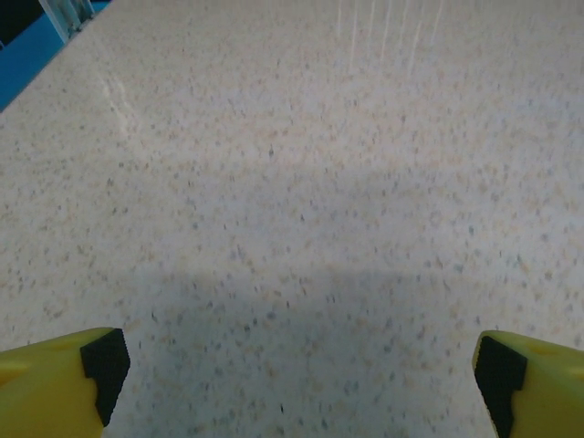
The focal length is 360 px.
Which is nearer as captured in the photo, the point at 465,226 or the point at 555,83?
the point at 465,226

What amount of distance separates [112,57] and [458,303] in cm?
34.3

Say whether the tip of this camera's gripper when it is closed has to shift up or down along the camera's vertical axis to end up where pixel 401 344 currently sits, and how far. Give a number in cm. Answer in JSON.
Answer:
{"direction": "down", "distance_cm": 2.0}

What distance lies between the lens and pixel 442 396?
0.458 feet

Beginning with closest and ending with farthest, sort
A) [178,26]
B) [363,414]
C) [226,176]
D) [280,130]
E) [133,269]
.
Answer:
[363,414]
[133,269]
[226,176]
[280,130]
[178,26]

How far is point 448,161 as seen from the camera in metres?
0.217

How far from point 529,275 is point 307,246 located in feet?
0.355

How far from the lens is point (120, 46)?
1.099ft

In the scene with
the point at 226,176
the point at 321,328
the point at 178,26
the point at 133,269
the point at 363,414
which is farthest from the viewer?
the point at 178,26

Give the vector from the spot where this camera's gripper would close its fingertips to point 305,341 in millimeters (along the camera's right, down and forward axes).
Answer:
(5, 20, 63)

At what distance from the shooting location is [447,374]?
0.474 feet

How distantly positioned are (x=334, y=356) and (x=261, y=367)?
0.031 meters

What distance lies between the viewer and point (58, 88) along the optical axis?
0.295 metres

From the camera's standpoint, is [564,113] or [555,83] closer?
[564,113]

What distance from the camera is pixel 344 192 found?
0.207 metres

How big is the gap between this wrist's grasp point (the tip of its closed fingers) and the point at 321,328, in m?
0.069

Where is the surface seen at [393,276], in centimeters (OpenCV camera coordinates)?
(4.9, 2.8, 17.2)

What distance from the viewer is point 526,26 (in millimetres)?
312

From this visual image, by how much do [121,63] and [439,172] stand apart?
284 millimetres

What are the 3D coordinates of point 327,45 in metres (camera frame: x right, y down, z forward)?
(0.031, -0.153, 0.311)

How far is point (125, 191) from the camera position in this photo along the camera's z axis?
21.8 centimetres

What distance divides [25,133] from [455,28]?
0.366 metres

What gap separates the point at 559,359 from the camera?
0.237ft

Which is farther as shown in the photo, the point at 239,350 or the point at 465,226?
the point at 465,226

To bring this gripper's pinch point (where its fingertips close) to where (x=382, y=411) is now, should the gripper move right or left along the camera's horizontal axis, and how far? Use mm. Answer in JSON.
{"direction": "right", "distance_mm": 34}

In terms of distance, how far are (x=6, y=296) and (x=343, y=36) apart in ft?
1.025

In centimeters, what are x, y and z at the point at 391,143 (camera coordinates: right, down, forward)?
(6.4, -4.8, 22.9)
